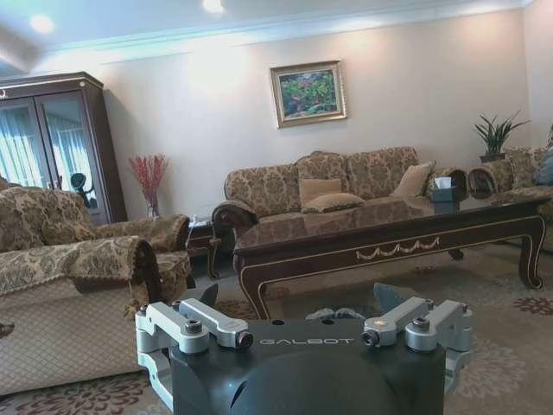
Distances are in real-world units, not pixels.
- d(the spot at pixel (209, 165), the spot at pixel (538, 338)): 3.1m.
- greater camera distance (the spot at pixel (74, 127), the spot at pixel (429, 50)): The spot at pixel (429, 50).
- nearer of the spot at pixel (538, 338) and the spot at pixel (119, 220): The spot at pixel (538, 338).
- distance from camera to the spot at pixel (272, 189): 3.5m.
